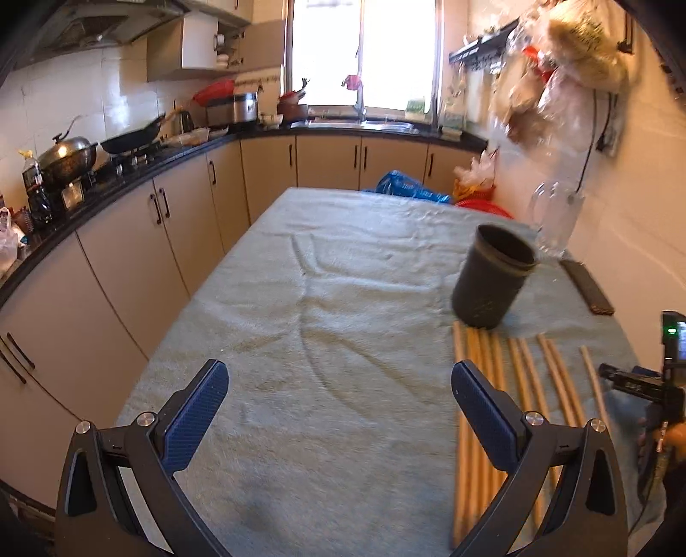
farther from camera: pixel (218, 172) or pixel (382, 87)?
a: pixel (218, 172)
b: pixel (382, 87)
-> b
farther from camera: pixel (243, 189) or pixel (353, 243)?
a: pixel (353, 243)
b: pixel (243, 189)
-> b
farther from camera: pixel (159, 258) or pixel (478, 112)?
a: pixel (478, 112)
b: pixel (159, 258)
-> a
